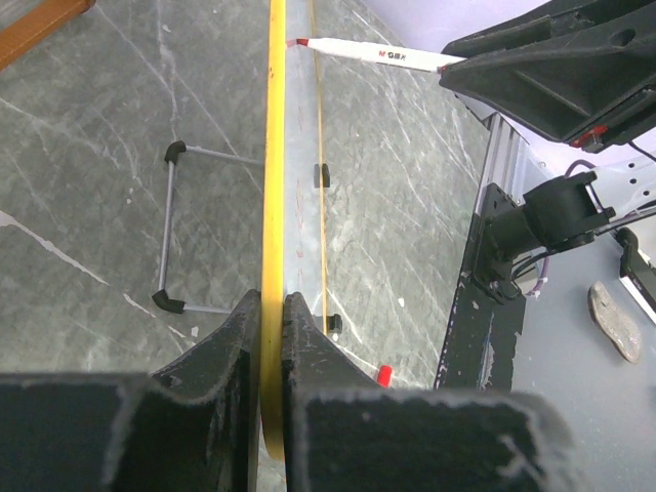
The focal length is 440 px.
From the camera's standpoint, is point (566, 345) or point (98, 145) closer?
point (98, 145)

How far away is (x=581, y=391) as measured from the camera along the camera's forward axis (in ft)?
2.162

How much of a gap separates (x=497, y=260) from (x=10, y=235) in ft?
1.869

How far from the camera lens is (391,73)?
0.670 metres

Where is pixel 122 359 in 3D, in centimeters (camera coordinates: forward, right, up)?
(31.3, -15.1, -8.3)

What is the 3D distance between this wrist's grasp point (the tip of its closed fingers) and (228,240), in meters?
0.265

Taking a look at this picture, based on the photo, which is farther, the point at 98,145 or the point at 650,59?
the point at 98,145

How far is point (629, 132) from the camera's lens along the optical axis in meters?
0.244

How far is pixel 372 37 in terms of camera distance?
2.218ft

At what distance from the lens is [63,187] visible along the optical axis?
32.9 cm

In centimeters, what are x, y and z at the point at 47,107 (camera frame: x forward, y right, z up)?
(34.4, -23.0, 11.4)

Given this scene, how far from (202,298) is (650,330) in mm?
885

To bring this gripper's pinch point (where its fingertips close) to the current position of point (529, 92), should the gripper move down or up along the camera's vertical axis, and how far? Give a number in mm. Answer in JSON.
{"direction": "up", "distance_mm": 101}

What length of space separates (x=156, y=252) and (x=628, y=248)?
0.932 m

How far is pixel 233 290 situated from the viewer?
1.268 ft

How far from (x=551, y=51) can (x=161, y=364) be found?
317mm

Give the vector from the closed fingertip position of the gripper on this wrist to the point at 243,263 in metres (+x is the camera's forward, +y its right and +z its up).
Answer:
(0.254, -0.061, 0.002)

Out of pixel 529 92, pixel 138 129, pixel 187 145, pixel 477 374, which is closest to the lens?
pixel 529 92

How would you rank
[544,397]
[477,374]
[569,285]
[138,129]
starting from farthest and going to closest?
[569,285] → [544,397] → [477,374] → [138,129]

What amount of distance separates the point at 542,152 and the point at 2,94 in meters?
0.840

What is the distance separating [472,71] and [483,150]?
0.548m

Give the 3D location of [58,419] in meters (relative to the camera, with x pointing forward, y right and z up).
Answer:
(0.032, -0.020, -0.013)

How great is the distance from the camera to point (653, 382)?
803mm

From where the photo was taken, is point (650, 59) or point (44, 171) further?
point (44, 171)

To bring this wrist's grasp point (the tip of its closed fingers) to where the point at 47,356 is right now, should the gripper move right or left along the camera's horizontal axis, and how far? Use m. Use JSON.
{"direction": "left", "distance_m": 0.174}

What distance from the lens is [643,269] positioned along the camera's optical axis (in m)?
0.921

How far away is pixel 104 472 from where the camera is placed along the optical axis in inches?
1.17
